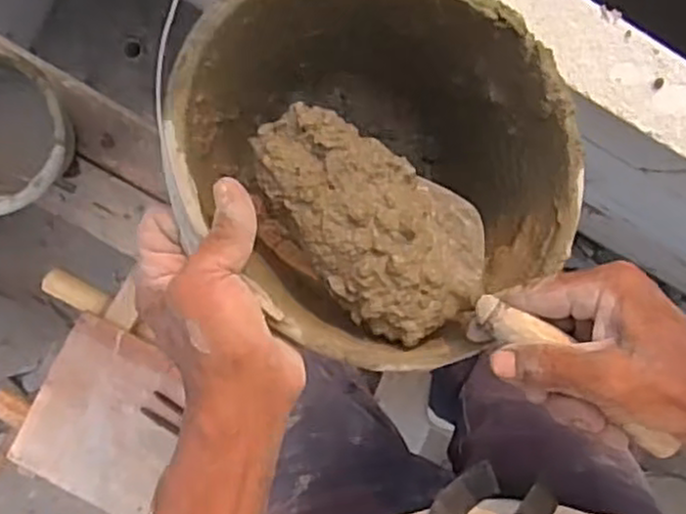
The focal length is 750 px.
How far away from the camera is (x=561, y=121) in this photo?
461 mm

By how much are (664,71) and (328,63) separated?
305 millimetres

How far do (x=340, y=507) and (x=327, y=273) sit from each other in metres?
0.22

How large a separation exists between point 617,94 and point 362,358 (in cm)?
37.4

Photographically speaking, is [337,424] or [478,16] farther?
[337,424]

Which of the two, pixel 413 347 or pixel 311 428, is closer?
pixel 413 347

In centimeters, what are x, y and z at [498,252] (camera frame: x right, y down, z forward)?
(10.8, -0.3, 50.7)

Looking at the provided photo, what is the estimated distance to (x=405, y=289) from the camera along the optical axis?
435 mm

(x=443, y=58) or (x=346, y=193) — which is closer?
(x=346, y=193)

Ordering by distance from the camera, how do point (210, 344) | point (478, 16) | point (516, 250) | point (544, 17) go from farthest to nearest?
point (544, 17) → point (516, 250) → point (478, 16) → point (210, 344)

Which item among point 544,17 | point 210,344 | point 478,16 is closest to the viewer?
point 210,344

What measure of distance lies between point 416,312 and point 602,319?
110 millimetres

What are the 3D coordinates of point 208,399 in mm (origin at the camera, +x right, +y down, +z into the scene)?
(-67, 72, 393)

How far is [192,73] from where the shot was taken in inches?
16.85

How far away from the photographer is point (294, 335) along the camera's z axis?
43.8cm

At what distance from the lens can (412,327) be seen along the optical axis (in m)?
0.45

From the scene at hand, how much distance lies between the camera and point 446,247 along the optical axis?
451 millimetres

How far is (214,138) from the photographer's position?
48.8 cm

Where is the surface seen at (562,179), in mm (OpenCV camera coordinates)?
(143, -51, 470)

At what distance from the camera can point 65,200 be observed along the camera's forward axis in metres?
1.40

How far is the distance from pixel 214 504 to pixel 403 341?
0.452ft

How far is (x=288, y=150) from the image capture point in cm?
42.6

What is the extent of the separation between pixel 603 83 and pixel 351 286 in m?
0.36
